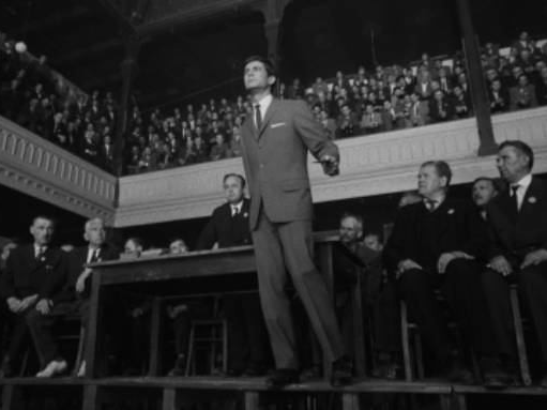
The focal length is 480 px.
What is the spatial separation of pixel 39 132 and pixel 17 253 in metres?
4.41

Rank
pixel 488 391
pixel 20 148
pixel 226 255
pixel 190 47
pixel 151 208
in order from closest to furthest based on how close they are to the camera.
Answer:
pixel 488 391, pixel 226 255, pixel 20 148, pixel 151 208, pixel 190 47

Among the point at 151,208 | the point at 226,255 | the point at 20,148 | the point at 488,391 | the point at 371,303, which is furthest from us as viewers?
the point at 151,208

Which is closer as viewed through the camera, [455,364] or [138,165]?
[455,364]

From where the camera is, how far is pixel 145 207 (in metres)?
8.61

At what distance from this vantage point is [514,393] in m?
1.90

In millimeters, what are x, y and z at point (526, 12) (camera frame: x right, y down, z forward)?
(4790, -3657, 9259)

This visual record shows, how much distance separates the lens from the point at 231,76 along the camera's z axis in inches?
441

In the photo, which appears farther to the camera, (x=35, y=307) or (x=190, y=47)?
(x=190, y=47)

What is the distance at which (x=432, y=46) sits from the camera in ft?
33.4

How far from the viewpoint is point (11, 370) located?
319 centimetres

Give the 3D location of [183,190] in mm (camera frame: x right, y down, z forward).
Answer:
(-1602, -267, 8502)

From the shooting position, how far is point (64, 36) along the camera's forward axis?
10.1 meters

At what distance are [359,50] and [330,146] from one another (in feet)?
28.8

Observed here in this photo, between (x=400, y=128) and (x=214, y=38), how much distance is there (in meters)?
4.72

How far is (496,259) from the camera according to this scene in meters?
2.38

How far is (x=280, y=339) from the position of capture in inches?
81.9

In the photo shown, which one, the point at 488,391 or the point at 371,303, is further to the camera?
the point at 371,303

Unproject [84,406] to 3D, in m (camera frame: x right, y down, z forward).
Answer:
(-0.98, 1.04, 2.46)

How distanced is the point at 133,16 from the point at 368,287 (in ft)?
27.3

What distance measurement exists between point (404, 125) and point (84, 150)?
5.40 metres

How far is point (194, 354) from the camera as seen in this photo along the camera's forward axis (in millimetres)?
4110

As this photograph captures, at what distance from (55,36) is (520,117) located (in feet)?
29.7
